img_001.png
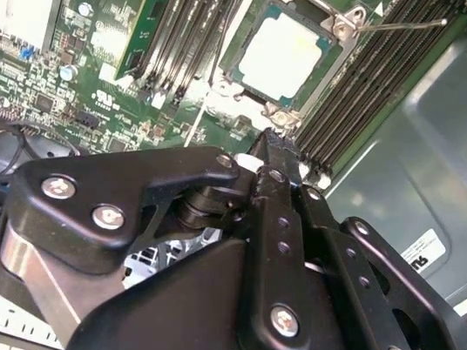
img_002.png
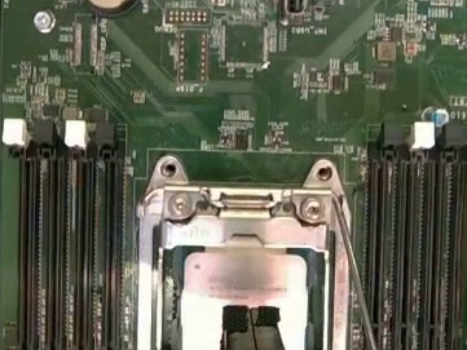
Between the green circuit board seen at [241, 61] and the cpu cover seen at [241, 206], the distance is 5.2 centimetres.
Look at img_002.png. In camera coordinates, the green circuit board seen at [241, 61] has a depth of 18.2 centimetres.
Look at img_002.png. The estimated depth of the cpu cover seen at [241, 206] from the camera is 18.1 centimetres.
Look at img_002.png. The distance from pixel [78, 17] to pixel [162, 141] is 5.4 centimetres.
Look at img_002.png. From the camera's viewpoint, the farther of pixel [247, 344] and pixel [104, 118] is pixel [104, 118].
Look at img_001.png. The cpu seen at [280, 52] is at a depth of 21.7 centimetres.
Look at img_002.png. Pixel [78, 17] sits 18.0 centimetres from the camera.
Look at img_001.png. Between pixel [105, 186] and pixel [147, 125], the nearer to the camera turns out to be pixel [105, 186].
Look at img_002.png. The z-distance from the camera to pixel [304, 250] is 18.3 centimetres.
